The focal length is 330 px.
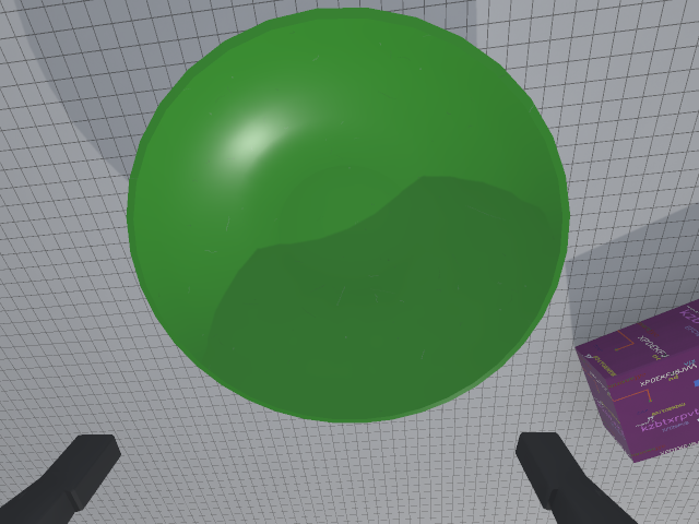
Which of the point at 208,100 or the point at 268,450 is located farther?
the point at 268,450

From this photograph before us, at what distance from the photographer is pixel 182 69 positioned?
0.159m

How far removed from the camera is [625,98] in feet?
0.529

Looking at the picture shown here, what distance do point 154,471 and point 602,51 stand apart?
419 mm

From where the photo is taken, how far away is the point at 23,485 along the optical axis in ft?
0.957

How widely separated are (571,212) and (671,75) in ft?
0.240

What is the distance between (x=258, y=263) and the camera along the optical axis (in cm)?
19.3

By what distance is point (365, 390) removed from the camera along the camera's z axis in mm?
196

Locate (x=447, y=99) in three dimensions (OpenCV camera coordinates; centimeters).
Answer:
(4.1, -6.9, 13.8)

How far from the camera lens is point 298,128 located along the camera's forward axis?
159 millimetres

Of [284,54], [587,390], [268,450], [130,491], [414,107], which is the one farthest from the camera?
[130,491]

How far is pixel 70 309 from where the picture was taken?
216 mm

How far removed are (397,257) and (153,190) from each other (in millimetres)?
127

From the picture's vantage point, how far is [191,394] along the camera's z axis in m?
0.245

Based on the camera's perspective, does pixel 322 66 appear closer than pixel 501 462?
Yes

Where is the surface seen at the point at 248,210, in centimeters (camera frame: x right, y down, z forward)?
(-5.5, -2.8, 17.9)

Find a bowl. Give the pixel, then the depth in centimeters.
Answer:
(347,215), 18.3 centimeters

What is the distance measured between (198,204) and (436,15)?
14.3 centimetres
